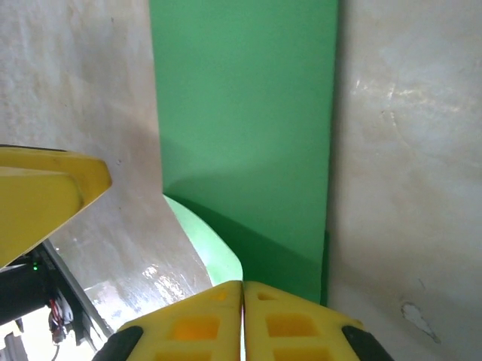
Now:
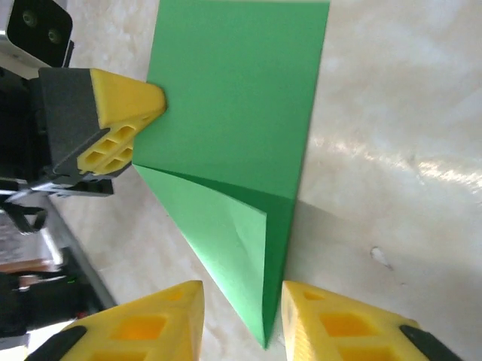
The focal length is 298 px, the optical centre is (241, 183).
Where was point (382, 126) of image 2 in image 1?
[437, 108]
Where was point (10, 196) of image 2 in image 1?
out of view
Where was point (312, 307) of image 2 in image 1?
on the gripper
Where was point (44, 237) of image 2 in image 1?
hidden
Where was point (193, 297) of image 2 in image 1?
on the gripper
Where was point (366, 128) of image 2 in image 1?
[403, 109]
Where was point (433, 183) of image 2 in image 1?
out of view
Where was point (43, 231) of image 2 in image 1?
hidden
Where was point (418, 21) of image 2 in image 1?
out of view
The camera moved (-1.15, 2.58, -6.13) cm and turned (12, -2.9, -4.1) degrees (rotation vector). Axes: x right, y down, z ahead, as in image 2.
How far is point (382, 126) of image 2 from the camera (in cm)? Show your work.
Match in image 1: (437, 108)
Lens distortion: small
Corrected for the turn = (437, 108) rotated by (-12, 2.9, 4.1) degrees = (457, 185)
Parallax in x = 457 - 382 = 75 px
Pixels from centre = 457 - 241 = 216 px
Depth = (focal length * move right - pixels from centre * move ahead) / parallax = (298 * (-1.15) - 216 * (-6.13)) / 75 = (-342.7 - (-1324.08)) / 75 = 981.38 / 75 = 13.1 cm
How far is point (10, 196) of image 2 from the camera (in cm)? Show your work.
Match in image 1: out of view, so can't triangulate
Depth by eye ~ 17.2 cm
